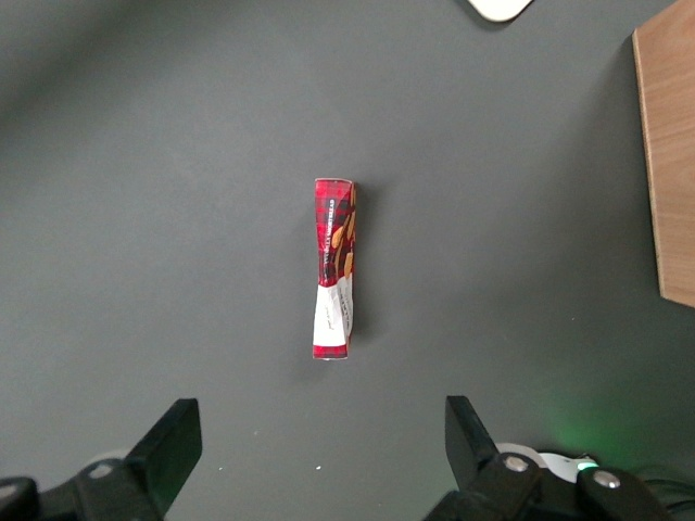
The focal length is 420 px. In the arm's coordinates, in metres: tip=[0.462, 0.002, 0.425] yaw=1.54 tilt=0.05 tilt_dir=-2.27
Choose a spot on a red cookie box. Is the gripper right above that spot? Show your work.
Red cookie box: at (332, 270)
Where the gripper would land: (352, 264)
Offset right in the image ≈ -0.019 m
Offset up in the image ≈ 0.004 m
Image right, in the arm's axes = (cos(yaw), sin(yaw)) = (cos(1.54), sin(1.54)) = (0.031, 1.000)
Image up, in the arm's axes = (-sin(yaw), cos(yaw)) = (-1.000, 0.031)
Move = offset right × image right + offset up × image up = -0.019 × (0.031, 1.000) + 0.004 × (-1.000, 0.031) = (-0.005, -0.019) m
New position = tip + move = (0.462, 0.002) + (-0.005, -0.019) = (0.457, -0.017) m
Distance to move = √((-0.005)² + (-0.019)²) = 0.01965 m
Lined up (within 0.02 m)? 0.01965 < 0.02, so yes
